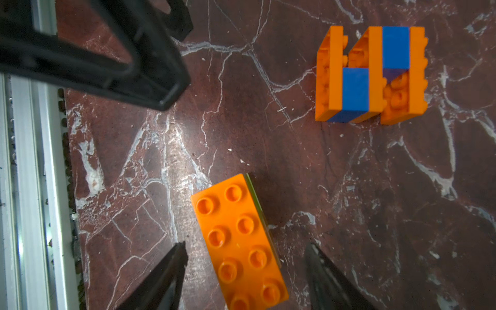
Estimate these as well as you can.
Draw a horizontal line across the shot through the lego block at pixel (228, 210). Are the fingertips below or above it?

below

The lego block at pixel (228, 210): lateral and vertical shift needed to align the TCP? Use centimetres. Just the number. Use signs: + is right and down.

-0.9, -2.0

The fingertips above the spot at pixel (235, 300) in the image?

yes

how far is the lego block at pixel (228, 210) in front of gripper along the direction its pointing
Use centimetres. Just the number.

0.8

